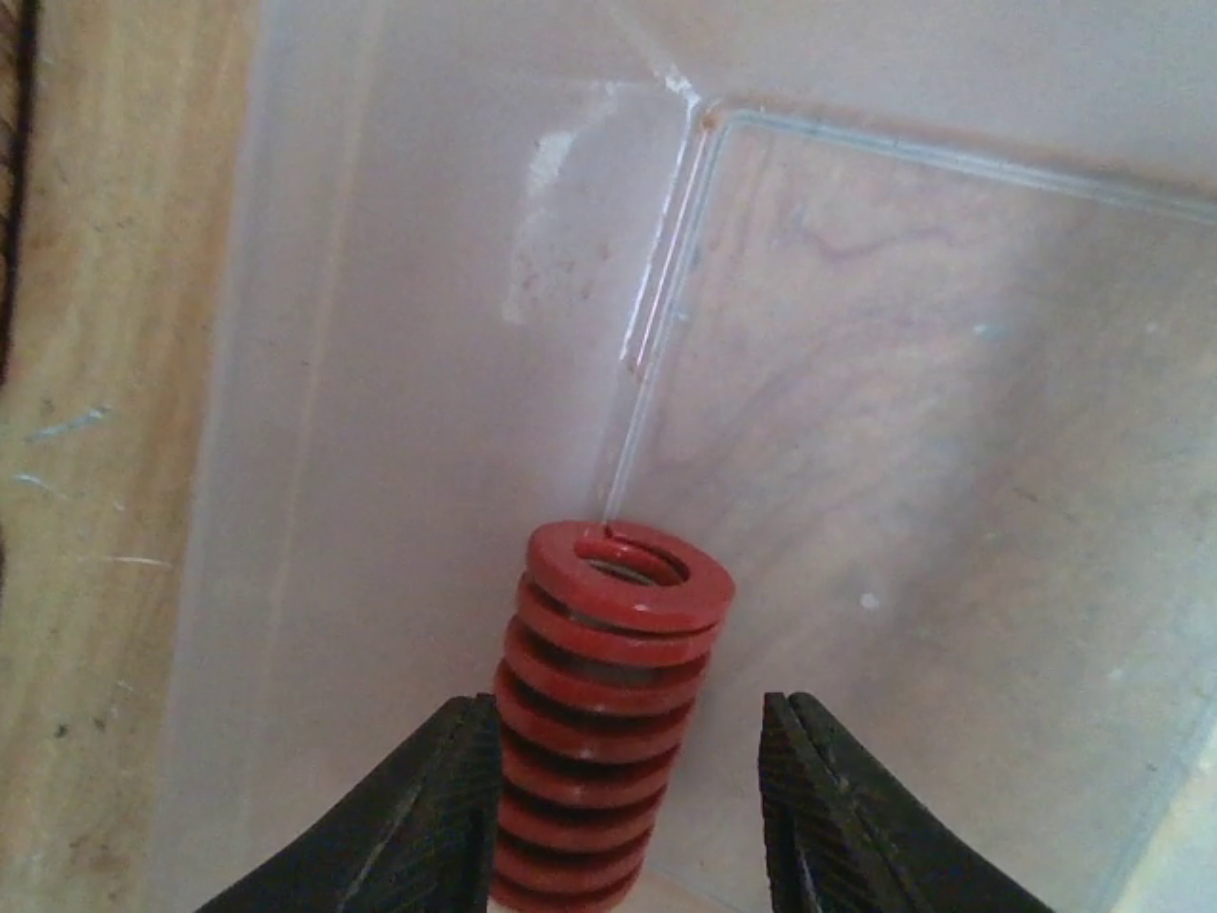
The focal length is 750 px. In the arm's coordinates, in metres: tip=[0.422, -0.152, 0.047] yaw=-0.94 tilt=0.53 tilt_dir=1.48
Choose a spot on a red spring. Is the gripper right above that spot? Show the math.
Red spring: pixel (622, 603)
Spot straight below the gripper: (633, 720)
Gap right in the image ≈ -0.001 m
Gap up in the image ≈ 0.016 m
Image right, in the arm's axes = (cos(yaw), sin(yaw)) = (cos(-0.94), sin(-0.94)) = (0.590, -0.808)
Image up, in the arm's axes = (-sin(yaw), cos(yaw)) = (0.808, 0.590)
Move = gap right × image right + gap up × image up = -0.001 × (0.590, -0.808) + 0.016 × (0.808, 0.590) = (0.012, 0.010) m
New position = tip + move = (0.422, -0.152) + (0.012, 0.010) = (0.434, -0.142) m
Length of the move = √(0.012² + 0.010²) = 0.016 m
Lined up (within 0.02 m)? 0.016 < 0.02, so yes
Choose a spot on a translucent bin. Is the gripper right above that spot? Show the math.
Translucent bin: pixel (830, 293)
Spot straight below the gripper: (633, 720)
Gap right in the image ≈ 0.019 m
Gap up in the image ≈ 0.057 m
Image right, in the arm's axes = (cos(yaw), sin(yaw)) = (cos(-0.94), sin(-0.94)) = (0.590, -0.808)
Image up, in the arm's axes = (-sin(yaw), cos(yaw)) = (0.808, 0.590)
Move = gap right × image right + gap up × image up = 0.019 × (0.590, -0.808) + 0.057 × (0.808, 0.590) = (0.057, 0.018) m
New position = tip + move = (0.422, -0.152) + (0.057, 0.018) = (0.479, -0.134) m
Length of the move = √(0.057² + 0.018²) = 0.060 m
Lined up (within 0.02 m)? 0.060 ≥ 0.02, so no
